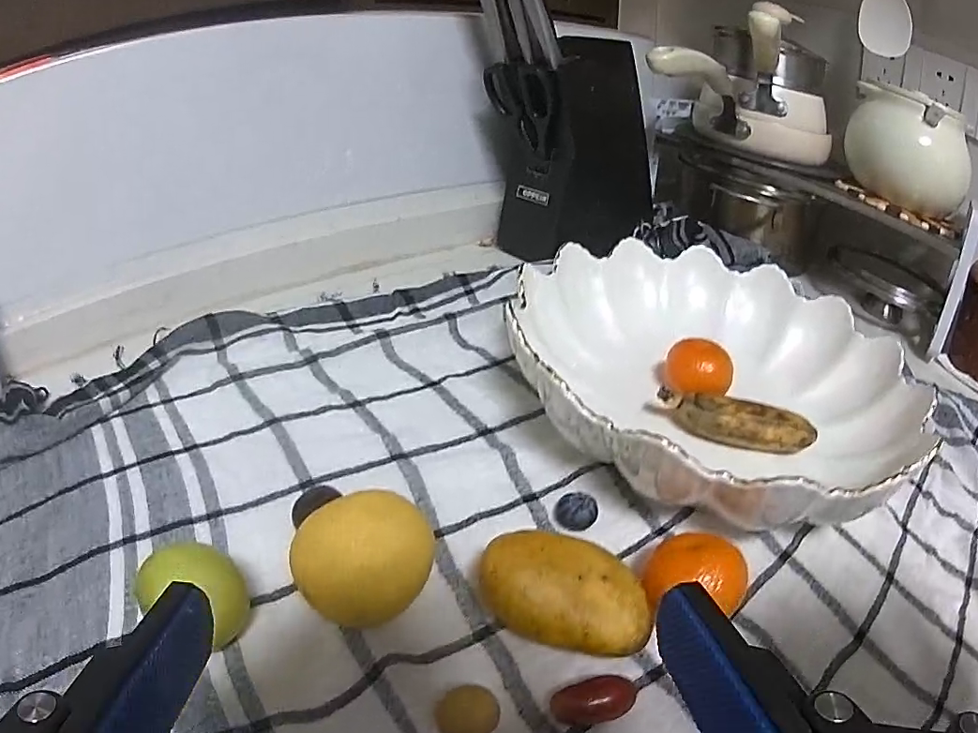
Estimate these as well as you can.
Q: Would pushing the browned banana toward the green fruit at x=216, y=572 send it rightward in this image?
1. no
2. yes
A: 1
Q: A robot computes the horizontal offset from the browned banana to the red date-like fruit at x=593, y=698 in image pixels, with x increasing rightward. Is that offset positive or negative?
1. negative
2. positive
A: 1
Q: Sweeping the red date-like fruit at x=593, y=698 away from the yellow lemon means moving it which way in the image, left or right?
1. left
2. right
A: 2
Q: If you edit the photo so the green fruit at x=216, y=572 and the knife block at x=573, y=167 trade places, would the knife block at x=573, y=167 then be on the right or left of the green fruit at x=216, y=572?
1. right
2. left
A: 2
Q: Would the browned banana need a longer hook than the red date-like fruit at x=593, y=698 to pull it in to the camera?
1. yes
2. no
A: 1
Q: Counting sideways only, which of the knife block at x=573, y=167 or the yellow lemon sits farther from the left side of the frame?
1. the yellow lemon
2. the knife block
A: 2
